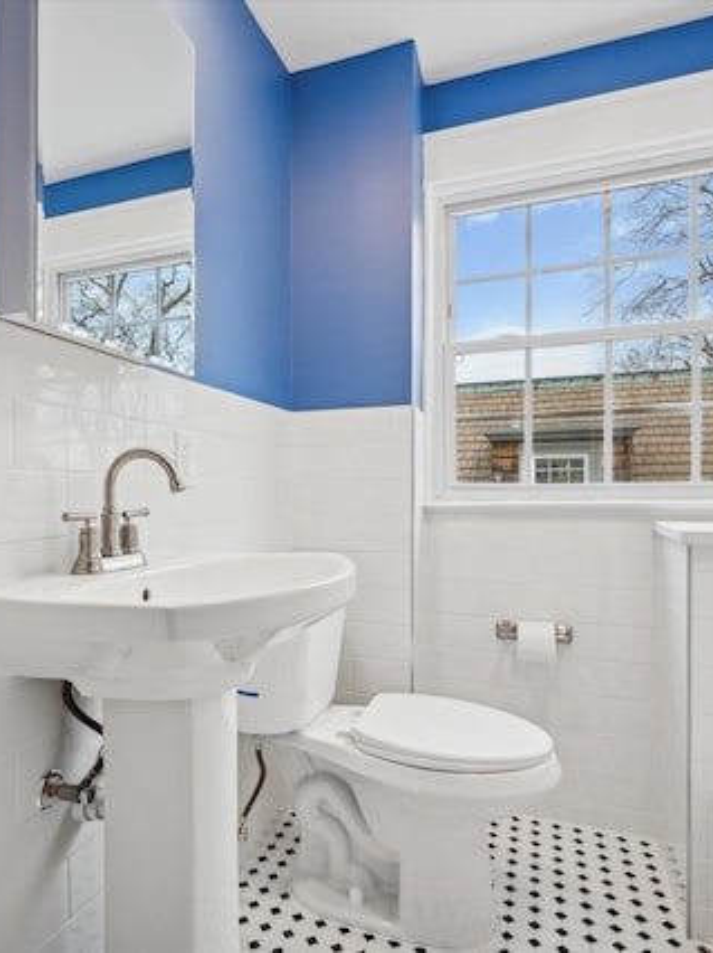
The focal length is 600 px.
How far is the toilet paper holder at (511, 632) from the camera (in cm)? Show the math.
Opposite edges: (495, 630), (573, 634)
Actual span ~ 25.5 cm
Apparent span = sqrt((573 - 495)**2 + (634 - 630)**2) = 78 px
Distance from the camera = focal length * actual span / apparent span = 600 * 25.5 / 78 = 196.2 cm
